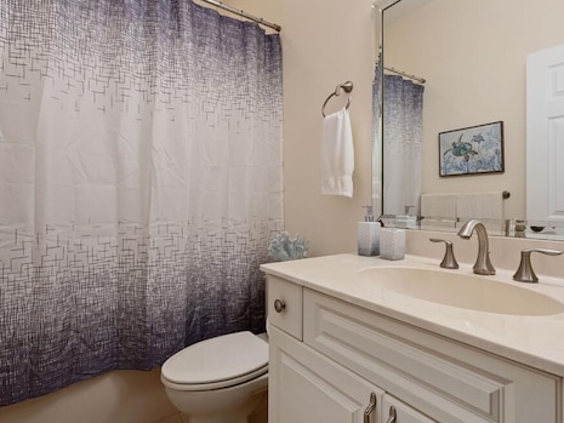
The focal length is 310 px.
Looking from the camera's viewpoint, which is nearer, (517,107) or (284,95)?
(517,107)

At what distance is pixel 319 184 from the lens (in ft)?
5.11

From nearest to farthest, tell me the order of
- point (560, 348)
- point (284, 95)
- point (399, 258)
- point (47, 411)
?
1. point (560, 348)
2. point (399, 258)
3. point (47, 411)
4. point (284, 95)

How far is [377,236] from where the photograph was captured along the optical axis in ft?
3.81

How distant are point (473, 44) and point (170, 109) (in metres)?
1.24

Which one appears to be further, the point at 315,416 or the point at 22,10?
the point at 22,10

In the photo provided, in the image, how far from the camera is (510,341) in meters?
0.47

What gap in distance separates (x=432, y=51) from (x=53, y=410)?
2.05 meters

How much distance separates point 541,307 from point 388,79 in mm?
909

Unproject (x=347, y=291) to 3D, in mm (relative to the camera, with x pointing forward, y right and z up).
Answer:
(737, 153, -185)

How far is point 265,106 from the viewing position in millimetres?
1743

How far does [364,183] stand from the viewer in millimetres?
1335

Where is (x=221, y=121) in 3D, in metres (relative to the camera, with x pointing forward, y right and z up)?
(1.63, -0.32, 0.48)

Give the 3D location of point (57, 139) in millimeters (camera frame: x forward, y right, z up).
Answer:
(1240, -899, 290)

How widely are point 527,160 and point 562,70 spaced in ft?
0.78

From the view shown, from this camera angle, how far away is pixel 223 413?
1.23 meters

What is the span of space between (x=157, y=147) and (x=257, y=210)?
0.61m

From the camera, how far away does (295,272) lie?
0.93 metres

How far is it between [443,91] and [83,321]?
165cm

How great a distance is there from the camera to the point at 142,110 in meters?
1.42

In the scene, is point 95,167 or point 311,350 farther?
point 95,167

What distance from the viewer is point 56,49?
121 centimetres

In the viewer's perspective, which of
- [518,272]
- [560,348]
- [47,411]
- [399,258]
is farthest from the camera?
[47,411]
